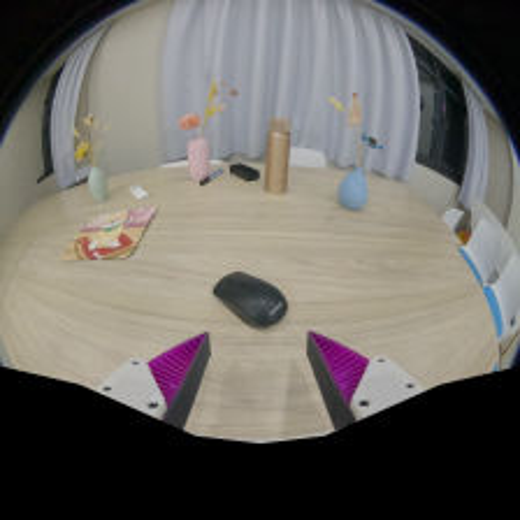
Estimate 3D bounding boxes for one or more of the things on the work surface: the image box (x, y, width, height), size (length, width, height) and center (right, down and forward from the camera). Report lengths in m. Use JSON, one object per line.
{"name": "black computer mouse", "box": [214, 272, 74, 55], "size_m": [0.100, 0.055, 0.030], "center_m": [-0.015, 0.055, 0.272]}

